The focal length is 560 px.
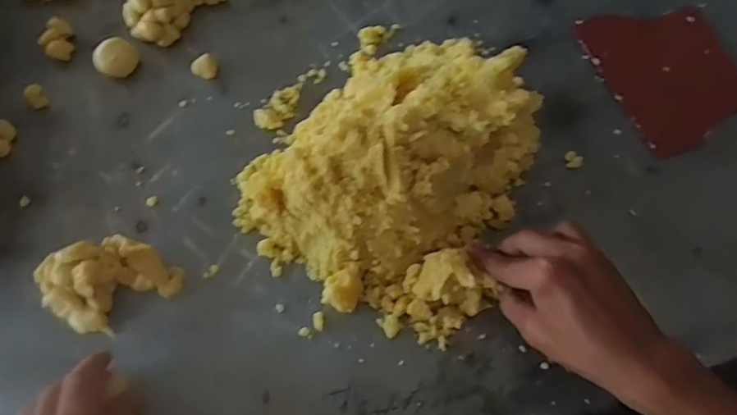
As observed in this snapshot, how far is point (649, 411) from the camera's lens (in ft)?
1.139

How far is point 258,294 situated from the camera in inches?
18.23

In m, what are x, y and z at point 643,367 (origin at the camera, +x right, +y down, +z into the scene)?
(0.166, 0.097, 0.340)

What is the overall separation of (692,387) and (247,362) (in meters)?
0.303

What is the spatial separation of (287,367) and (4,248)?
27.4cm

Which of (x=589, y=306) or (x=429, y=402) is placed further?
(x=429, y=402)

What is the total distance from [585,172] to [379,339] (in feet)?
0.795

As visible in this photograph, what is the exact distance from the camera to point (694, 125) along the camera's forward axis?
574 mm

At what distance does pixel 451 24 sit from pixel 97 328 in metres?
0.453

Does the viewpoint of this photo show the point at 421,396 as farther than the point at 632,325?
Yes

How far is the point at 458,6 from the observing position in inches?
24.45

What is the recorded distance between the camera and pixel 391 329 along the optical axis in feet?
1.447

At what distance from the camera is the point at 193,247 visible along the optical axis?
0.483 metres

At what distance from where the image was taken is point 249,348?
440 mm

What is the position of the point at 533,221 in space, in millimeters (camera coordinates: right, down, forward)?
(147, 13, 502)

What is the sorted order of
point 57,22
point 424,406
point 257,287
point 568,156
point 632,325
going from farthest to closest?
point 57,22 → point 568,156 → point 257,287 → point 424,406 → point 632,325

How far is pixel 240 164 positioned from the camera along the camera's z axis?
52.4 centimetres

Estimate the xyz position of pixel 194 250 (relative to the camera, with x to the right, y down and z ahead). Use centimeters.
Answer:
(-14.9, 3.7, 48.2)

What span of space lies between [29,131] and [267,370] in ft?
1.099

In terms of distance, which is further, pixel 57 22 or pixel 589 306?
pixel 57 22

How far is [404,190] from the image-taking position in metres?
0.435

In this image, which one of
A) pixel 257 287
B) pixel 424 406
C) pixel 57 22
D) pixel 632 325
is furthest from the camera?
pixel 57 22

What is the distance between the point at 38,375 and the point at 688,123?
0.641 metres
